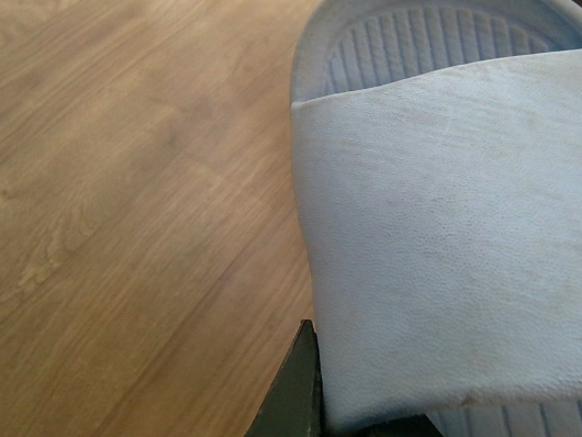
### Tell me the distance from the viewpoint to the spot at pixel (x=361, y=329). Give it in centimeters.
7.2 cm

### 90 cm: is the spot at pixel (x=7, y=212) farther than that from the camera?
no

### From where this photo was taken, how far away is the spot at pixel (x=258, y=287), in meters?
0.383 m

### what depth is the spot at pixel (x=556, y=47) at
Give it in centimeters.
11.3 cm

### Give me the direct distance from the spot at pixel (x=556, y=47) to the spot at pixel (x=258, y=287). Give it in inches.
12.0 in

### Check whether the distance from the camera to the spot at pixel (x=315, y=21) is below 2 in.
no

